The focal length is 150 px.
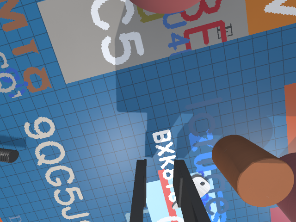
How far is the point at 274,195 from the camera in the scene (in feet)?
0.29

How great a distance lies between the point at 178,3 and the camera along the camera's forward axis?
9.1 cm

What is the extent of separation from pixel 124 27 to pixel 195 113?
8.5cm

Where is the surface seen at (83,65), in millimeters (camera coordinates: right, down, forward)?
(-49, -35, 111)

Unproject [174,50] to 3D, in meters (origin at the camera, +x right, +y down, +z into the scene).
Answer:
(0.020, -0.045, 0.108)

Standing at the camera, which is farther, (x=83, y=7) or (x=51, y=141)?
(x=51, y=141)

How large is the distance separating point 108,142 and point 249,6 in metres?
0.15

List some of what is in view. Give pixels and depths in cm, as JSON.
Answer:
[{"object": "key", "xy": [200, 186], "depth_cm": 12.8}, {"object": "cylinder", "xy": [252, 171], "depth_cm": 8.6}]

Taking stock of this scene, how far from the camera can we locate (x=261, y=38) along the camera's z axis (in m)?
0.11

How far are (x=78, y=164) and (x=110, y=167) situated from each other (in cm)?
2.8

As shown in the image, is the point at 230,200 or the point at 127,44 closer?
the point at 127,44

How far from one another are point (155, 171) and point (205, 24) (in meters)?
0.12

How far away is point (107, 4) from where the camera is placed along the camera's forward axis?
10.3 cm

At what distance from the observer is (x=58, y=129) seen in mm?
122

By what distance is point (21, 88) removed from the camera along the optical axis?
0.380 feet

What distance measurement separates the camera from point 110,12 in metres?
0.10

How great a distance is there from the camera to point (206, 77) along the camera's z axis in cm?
11.2
